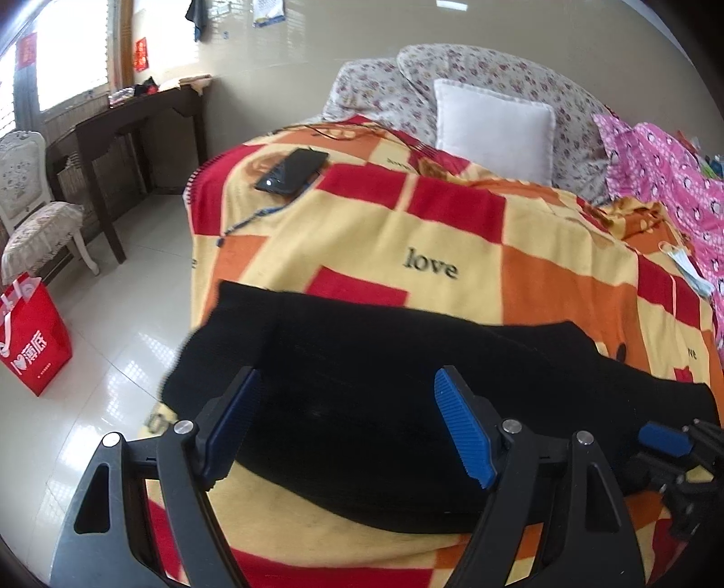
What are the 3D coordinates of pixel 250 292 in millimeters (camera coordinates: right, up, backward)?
(-71, 3, -195)

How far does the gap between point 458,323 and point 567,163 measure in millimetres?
947

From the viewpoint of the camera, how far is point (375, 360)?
0.170m

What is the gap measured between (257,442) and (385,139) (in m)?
0.765

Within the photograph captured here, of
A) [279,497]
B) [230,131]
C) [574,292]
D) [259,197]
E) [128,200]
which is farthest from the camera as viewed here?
[128,200]

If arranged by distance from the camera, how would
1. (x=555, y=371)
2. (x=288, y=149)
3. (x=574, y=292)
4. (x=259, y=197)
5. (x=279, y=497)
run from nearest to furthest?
(x=279, y=497) → (x=555, y=371) → (x=574, y=292) → (x=259, y=197) → (x=288, y=149)

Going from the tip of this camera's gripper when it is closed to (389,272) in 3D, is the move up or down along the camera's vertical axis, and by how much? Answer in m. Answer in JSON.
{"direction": "up", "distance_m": 0.058}

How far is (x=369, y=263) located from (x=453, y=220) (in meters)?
0.113

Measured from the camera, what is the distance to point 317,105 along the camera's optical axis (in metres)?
1.131

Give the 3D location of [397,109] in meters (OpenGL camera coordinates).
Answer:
(0.165, 0.619, -0.768)

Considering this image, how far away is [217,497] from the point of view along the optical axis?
12.0cm

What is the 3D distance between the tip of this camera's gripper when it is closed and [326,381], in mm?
36

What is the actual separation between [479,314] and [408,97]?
859 millimetres

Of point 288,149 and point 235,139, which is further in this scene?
point 235,139

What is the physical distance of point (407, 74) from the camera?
0.721m

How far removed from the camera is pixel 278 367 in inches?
6.32

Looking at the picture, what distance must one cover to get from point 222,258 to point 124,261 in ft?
3.899

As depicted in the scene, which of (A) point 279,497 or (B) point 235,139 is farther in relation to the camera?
(B) point 235,139

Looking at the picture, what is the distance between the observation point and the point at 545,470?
54mm

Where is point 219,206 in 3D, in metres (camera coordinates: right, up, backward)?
(-0.246, 0.171, -0.475)

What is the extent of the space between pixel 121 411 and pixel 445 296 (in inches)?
37.06

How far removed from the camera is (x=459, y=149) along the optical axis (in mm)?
659

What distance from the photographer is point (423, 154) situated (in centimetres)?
66.1

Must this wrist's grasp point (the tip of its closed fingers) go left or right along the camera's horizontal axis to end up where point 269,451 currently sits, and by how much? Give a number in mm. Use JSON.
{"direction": "left", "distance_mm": 40}

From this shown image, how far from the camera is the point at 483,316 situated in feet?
0.742

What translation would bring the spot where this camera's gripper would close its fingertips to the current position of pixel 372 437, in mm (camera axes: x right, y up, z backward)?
(14, -43, -9)

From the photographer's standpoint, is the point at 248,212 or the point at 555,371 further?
the point at 248,212
